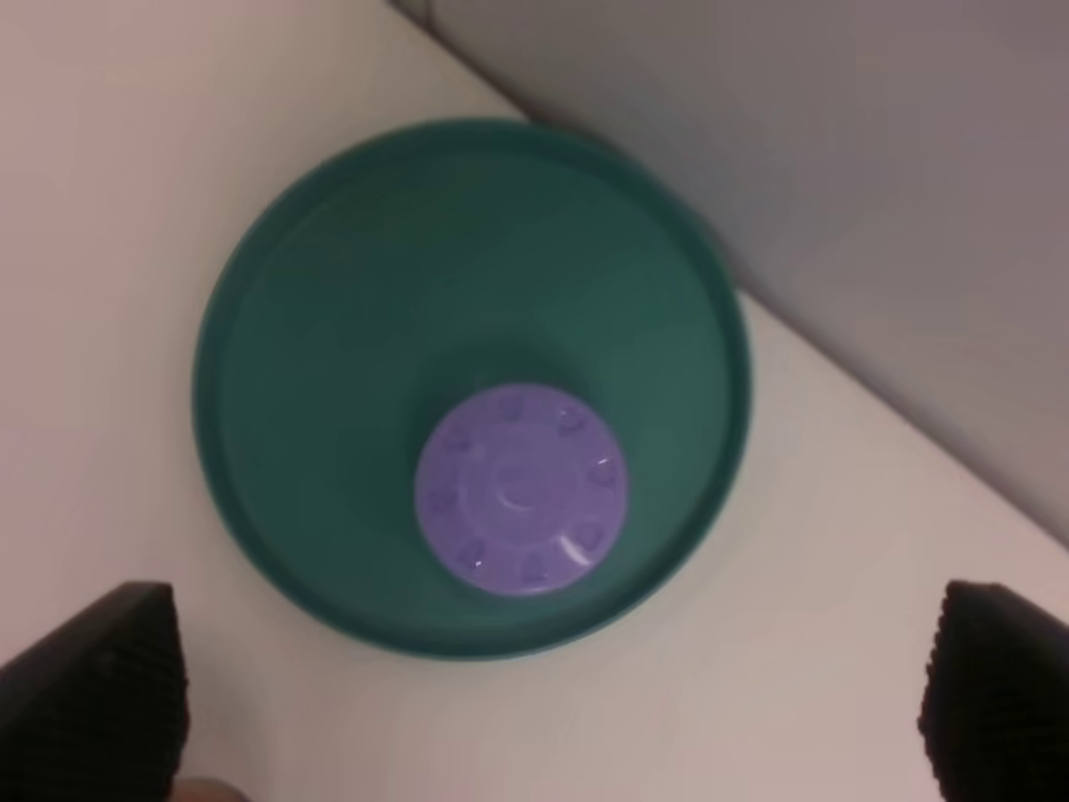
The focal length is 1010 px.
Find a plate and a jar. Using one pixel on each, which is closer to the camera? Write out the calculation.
Plate: at (319, 335), depth ≈ 42.1 cm
Jar: at (520, 488), depth ≈ 38.2 cm
Compare the depths: 38.2 < 42.1
Answer: jar
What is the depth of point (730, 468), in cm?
41.0
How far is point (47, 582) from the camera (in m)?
0.398
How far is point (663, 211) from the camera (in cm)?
42.9
